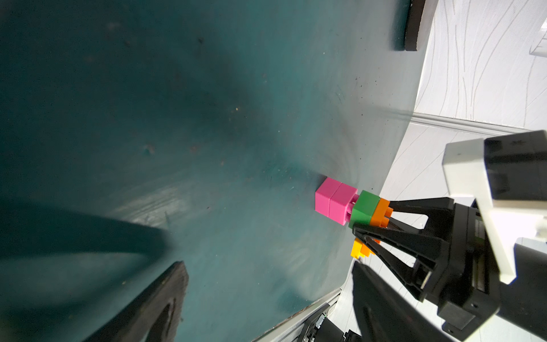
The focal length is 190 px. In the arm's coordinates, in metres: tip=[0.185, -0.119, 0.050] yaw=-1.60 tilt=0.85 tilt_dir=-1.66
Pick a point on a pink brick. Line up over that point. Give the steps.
Pink brick: at (329, 187)
Where the gripper would land: (220, 228)
Offset right in the picture ≈ 0.133 m
Offset up in the picture ≈ -0.037 m, ignoring height (the point only appears above the landing spot because of the viewpoint)
Picture right, in the arm's axes = (cos(yaw), sin(yaw)) = (cos(-1.60), sin(-1.60)) = (-0.029, -1.000)
Picture up, in the arm's axes = (-sin(yaw), cos(yaw)) = (1.000, -0.029)
Move = offset right × picture right + offset up × picture up = 0.133 × (-0.029, -1.000) + (-0.037) × (1.000, -0.029) = (-0.041, -0.132) m
Target = tip + move = (0.185, -0.119) + (-0.041, -0.132) = (0.144, -0.251) m
Length of the move = √((-0.041)² + (-0.132)²) = 0.138 m
Lined up before the move (within 0.02 m)? 0.138 ≥ 0.02, so no
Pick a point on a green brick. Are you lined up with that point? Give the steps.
Green brick: at (367, 202)
Where the gripper would land: (220, 228)
Offset right in the picture ≈ 0.146 m
Offset up in the picture ≈ -0.045 m, ignoring height (the point only appears above the landing spot because of the viewpoint)
Picture right, in the arm's axes = (cos(yaw), sin(yaw)) = (cos(-1.60), sin(-1.60)) = (-0.029, -1.000)
Picture up, in the arm's axes = (-sin(yaw), cos(yaw)) = (1.000, -0.029)
Move = offset right × picture right + offset up × picture up = 0.146 × (-0.029, -1.000) + (-0.045) × (1.000, -0.029) = (-0.049, -0.145) m
Target = tip + move = (0.185, -0.119) + (-0.049, -0.145) = (0.136, -0.264) m
Length of the move = √((-0.049)² + (-0.145)²) = 0.153 m
Lined up (within 0.02 m)? 0.153 ≥ 0.02, so no
